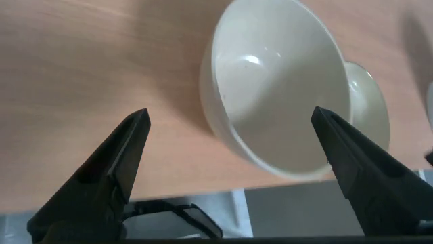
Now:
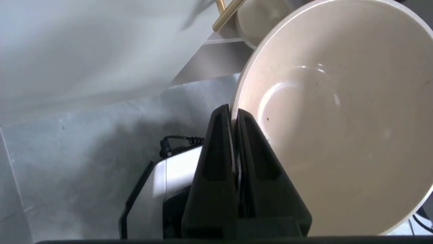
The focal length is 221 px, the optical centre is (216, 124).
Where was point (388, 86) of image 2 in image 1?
out of view
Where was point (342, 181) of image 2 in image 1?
out of view
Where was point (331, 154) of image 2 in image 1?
out of view
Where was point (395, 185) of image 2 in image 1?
out of view
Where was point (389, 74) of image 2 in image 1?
out of view
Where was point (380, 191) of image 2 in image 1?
out of view
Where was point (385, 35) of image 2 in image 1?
out of view
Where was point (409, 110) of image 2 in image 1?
out of view
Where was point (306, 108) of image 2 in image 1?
out of view
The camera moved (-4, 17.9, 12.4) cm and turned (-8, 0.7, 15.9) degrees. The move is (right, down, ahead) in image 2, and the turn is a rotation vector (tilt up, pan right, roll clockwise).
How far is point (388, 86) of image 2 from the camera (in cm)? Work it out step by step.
In image 1: out of view, so can't triangulate
Depth: about 15.1 cm
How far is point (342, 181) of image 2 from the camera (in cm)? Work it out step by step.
In image 1: out of view, so can't triangulate
Depth: about 16.4 cm
